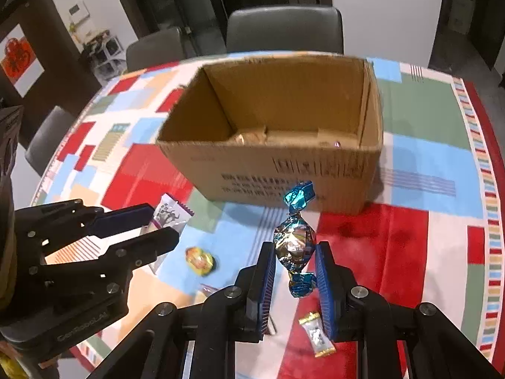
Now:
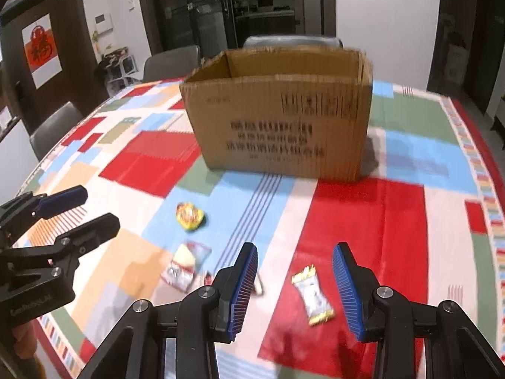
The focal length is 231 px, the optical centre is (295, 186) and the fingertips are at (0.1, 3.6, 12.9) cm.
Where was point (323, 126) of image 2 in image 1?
[323, 182]
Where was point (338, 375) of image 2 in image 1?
out of view
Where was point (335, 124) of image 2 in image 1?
[337, 181]
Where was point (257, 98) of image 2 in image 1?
[246, 160]
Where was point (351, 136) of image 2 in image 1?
[354, 189]
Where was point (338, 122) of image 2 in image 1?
[341, 180]
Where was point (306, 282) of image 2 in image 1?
[311, 324]
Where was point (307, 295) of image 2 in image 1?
[312, 334]
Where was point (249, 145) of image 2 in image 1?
[245, 190]
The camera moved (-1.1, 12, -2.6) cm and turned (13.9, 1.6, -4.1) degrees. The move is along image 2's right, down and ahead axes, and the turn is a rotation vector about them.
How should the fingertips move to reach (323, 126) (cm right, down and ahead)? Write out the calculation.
In image 1: (323, 182)
Lens distortion: small
Corrected for the turn = (323, 182) rotated by (-13.9, -1.6, 4.1) degrees = (315, 241)
Shift in y = 241 − 126 = 115 px
Pixels from centre = 241 − 186 = 55 px
Depth = (focal length × move down − pixels from centre × move ahead) / shift = (231 × 12 − 55 × (-2.6)) / 115 = (2772 − (-143)) / 115 = 2915 / 115 = 25.3 cm
Right of the camera ≈ 3.2 cm
Down from the camera ≈ -6.7 cm
From the fingertips = (right, down, depth) − fingertips = (3.2, -6.7, 25.3) − (0.1, 3.6, 12.9) = (3.1, -10.3, 12.4) cm
Between the fingers? no
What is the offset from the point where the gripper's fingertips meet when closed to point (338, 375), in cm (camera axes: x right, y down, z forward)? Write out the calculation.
In image 1: out of view, so can't triangulate
Depth by eye ≈ 15.4 cm
Right of the camera ≈ 3.9 cm
Down from the camera ≈ 17.2 cm
From the fingertips = (right, down, depth) − fingertips = (3.9, 17.2, 15.4) − (0.1, 3.6, 12.9) = (3.8, 13.6, 2.5) cm
Between the fingers? no
